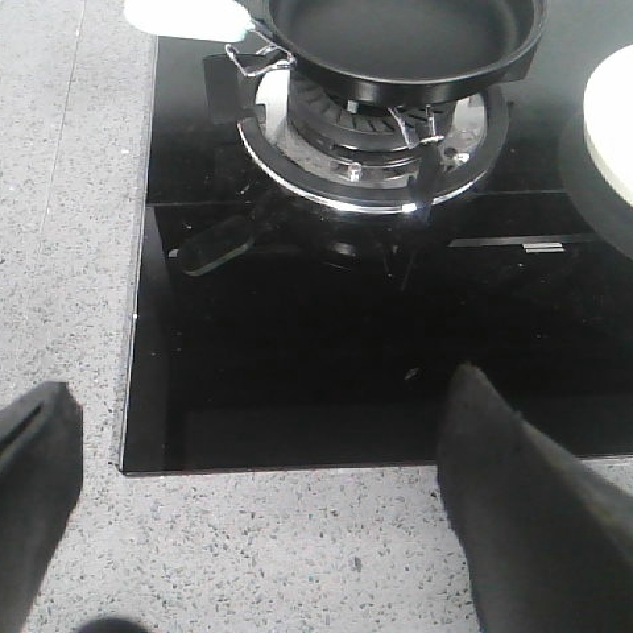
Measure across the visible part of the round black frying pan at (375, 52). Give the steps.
True size ~ 12.9 cm
Edges: (292, 53), (533, 53)
Apparent size = 533 - 292 = 241 px
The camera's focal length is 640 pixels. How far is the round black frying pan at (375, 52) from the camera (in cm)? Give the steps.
Distance = focal length * true size / apparent size = 640 * 12.9 / 241 = 34.3 cm
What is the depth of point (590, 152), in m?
0.43
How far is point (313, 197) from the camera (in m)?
0.40
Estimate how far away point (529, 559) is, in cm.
8.5
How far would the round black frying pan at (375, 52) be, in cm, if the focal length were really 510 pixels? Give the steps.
Distance = focal length * true size / apparent size = 510 * 12.9 / 241 = 27.3 cm
